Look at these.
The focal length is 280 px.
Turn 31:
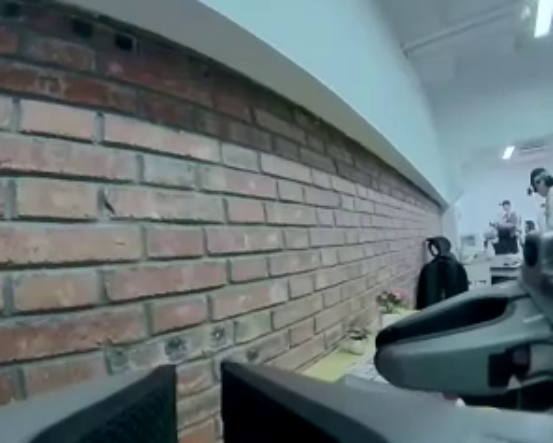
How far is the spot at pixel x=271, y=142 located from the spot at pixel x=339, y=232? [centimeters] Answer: 39.0 cm
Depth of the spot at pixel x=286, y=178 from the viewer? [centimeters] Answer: 72.0 cm
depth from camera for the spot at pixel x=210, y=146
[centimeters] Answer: 51.8 cm
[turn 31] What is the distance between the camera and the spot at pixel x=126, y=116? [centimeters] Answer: 37.8 cm
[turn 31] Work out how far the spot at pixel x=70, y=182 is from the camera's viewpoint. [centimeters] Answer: 29.9 cm
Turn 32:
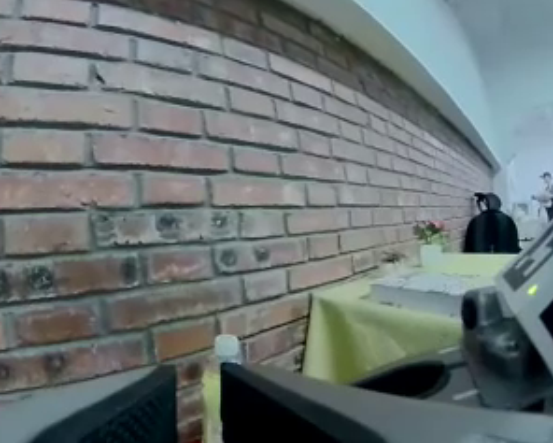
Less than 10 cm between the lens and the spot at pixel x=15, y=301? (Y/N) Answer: N
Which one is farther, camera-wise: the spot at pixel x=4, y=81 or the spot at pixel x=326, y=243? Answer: the spot at pixel x=326, y=243
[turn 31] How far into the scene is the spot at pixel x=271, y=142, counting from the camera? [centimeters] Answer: 68.7 cm
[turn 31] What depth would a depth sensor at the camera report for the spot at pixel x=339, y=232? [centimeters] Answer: 93.0 cm
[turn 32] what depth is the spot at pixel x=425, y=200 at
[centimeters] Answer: 118.9 cm
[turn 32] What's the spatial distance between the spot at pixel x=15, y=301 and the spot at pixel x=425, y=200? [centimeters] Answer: 134.0 cm
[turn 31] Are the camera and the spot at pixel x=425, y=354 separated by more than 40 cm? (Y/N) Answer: N
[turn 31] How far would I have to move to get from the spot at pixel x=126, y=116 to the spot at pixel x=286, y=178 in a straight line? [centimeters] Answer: 42.7 cm
